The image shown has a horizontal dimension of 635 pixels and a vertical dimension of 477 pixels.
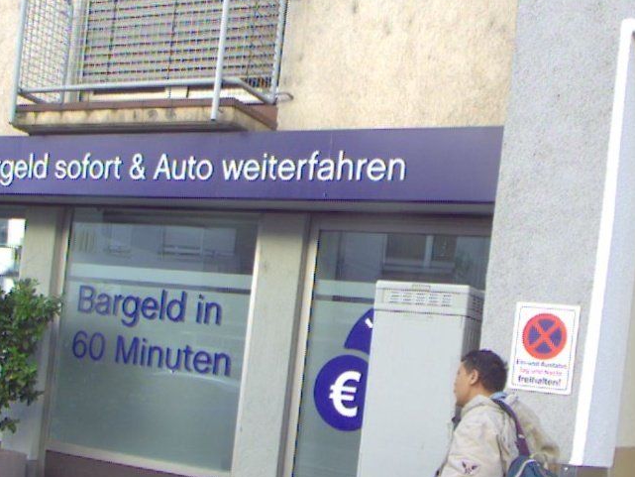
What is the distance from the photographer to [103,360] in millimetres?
7661

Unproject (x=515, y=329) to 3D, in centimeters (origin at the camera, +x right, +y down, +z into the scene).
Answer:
(95, 43, 472)

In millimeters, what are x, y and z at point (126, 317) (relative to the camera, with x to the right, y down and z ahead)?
(-1489, 594, 7545)

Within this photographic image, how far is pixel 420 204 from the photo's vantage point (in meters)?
6.15

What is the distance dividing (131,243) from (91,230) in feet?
3.38

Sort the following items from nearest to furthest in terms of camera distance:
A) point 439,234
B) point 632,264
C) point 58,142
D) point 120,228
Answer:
1. point 632,264
2. point 439,234
3. point 58,142
4. point 120,228

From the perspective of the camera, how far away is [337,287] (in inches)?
270

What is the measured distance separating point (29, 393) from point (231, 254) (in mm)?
3467

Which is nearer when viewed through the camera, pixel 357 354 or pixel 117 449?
pixel 357 354

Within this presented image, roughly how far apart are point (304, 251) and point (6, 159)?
2500mm

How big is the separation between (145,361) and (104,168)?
1427mm

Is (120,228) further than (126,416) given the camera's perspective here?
Yes

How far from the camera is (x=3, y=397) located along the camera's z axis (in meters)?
7.31

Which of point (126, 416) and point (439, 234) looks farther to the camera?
point (126, 416)

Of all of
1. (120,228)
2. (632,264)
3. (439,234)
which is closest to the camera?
(632,264)

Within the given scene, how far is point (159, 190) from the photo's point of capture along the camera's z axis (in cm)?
694

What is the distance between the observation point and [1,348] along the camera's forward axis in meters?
7.29

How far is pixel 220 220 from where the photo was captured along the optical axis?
820cm

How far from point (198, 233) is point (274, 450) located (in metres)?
2.92

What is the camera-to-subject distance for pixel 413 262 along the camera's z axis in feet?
30.2

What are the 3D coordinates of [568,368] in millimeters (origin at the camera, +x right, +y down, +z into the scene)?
(1173, 588, 4589)

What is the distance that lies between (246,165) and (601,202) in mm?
2720

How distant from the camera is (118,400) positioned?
7719 mm
